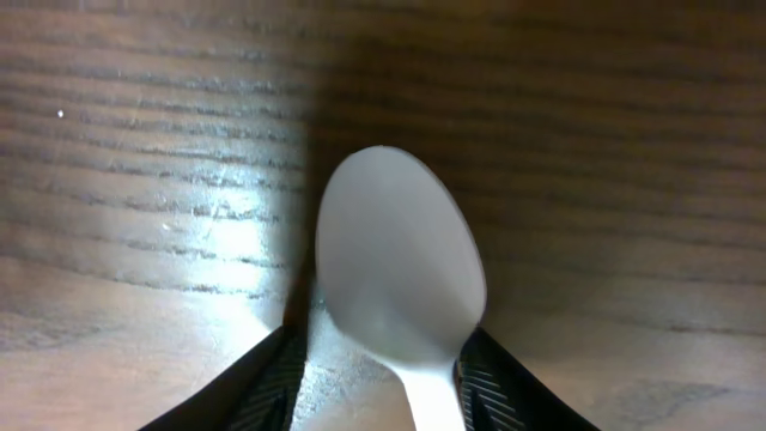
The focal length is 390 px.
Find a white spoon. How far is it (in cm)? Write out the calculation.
Position in the image: (400, 274)
Edges: (332, 317), (481, 267)
Apparent size = √((481 − 332)² + (317 − 267)²) = 157 px
Actual size ≈ 3.7 cm
Depth = focal length × actual size / apparent size = 390 × 3.7 / 157 = 9.2 cm
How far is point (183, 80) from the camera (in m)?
0.07
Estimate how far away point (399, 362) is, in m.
0.10
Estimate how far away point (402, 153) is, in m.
0.08
